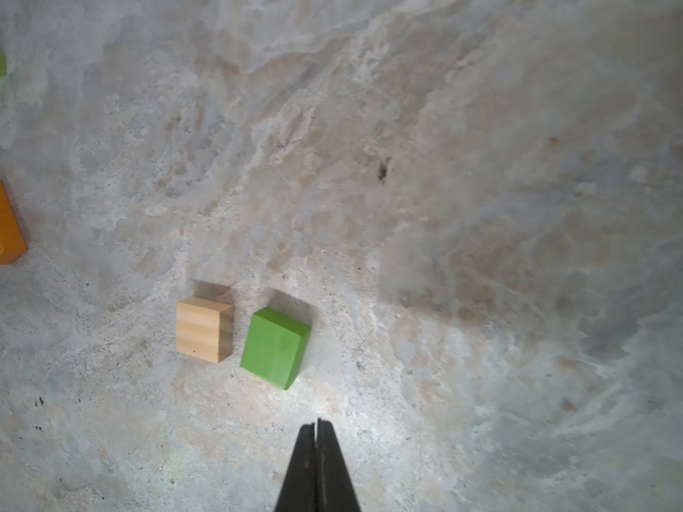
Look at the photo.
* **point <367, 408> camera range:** 14.9 centimeters
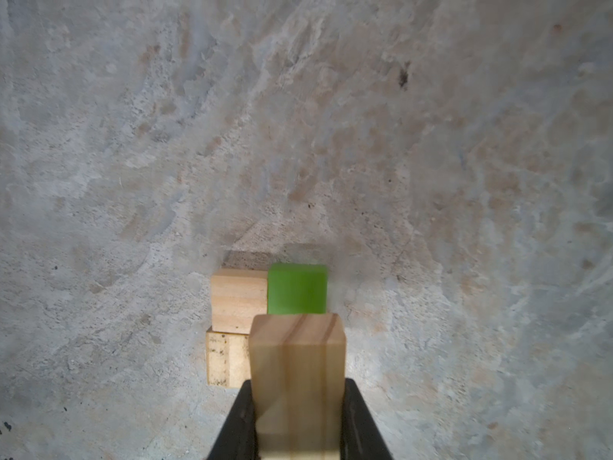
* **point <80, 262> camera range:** 15.0 centimeters
